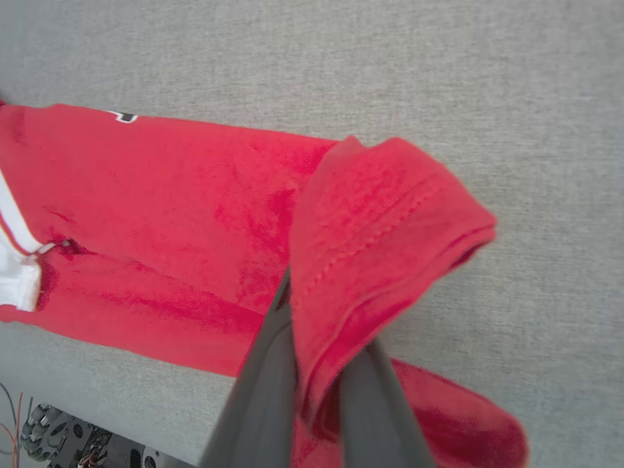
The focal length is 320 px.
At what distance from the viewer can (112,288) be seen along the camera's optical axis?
7.79 inches

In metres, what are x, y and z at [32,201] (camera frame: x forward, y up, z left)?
(0.199, 0.021, 0.183)

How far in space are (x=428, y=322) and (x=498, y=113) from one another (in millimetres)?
95

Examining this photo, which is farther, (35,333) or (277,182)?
(35,333)

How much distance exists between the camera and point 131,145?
181 mm

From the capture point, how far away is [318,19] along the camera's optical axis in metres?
0.157

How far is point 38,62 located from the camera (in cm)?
22.1

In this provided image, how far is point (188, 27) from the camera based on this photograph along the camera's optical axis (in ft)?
0.589

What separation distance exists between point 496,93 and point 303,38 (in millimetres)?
95

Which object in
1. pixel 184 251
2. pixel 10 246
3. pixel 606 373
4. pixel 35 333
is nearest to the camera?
pixel 606 373

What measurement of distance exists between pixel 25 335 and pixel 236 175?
242mm

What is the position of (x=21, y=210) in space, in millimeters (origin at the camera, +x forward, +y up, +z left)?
(201, 15, 192)

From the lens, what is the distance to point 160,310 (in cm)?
18.6

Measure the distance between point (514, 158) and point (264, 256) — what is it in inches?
4.67

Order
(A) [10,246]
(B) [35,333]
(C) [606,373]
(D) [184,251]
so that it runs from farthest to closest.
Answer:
(B) [35,333]
(A) [10,246]
(D) [184,251]
(C) [606,373]

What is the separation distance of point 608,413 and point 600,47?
0.149 meters

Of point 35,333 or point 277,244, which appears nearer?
point 277,244

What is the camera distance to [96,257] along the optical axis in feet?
0.651

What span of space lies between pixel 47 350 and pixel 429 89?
320 mm

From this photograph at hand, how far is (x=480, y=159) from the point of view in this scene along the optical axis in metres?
0.137

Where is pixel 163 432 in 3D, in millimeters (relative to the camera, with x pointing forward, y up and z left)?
(210, -134, 100)

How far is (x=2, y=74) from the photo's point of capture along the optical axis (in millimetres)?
234

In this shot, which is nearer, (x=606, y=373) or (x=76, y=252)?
(x=606, y=373)
